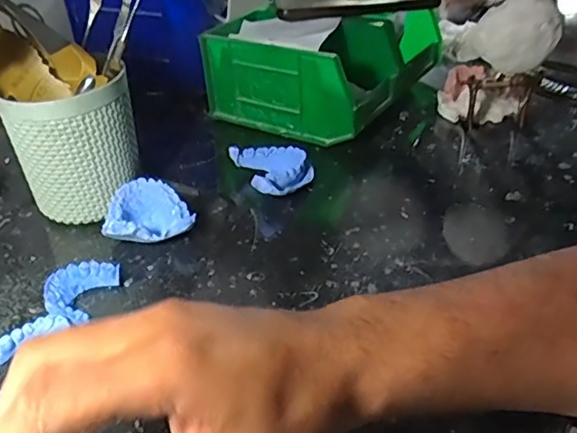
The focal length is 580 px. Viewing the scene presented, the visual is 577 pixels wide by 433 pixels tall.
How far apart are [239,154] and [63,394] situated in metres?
0.33

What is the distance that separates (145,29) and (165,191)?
0.876 ft

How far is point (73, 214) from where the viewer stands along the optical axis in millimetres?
440

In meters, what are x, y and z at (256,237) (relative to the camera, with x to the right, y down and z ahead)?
(-0.024, 0.016, 0.430)

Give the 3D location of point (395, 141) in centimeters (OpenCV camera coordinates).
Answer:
(9.7, -6.9, 54.0)

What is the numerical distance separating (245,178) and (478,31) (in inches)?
8.52

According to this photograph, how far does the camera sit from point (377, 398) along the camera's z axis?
0.755ft

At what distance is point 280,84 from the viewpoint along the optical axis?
0.53 meters

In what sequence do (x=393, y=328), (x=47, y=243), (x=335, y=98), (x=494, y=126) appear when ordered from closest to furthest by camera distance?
(x=393, y=328) < (x=47, y=243) < (x=335, y=98) < (x=494, y=126)

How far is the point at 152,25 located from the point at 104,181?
0.835ft

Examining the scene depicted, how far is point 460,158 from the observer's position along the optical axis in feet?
1.66

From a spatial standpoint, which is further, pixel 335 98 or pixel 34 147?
pixel 335 98

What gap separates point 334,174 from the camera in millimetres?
494

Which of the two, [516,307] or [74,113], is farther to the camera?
[74,113]

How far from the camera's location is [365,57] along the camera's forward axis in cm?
55.4

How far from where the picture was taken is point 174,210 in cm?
42.4

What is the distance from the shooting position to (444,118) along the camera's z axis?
0.58 metres

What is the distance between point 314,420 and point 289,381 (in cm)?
1.7

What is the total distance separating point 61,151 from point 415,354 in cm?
29.0

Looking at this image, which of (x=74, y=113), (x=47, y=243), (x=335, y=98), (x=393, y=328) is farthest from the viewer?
(x=335, y=98)

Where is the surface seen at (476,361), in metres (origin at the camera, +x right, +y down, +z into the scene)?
(0.078, 0.061, 0.246)

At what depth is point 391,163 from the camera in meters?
0.50

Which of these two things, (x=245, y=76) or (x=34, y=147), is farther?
(x=245, y=76)
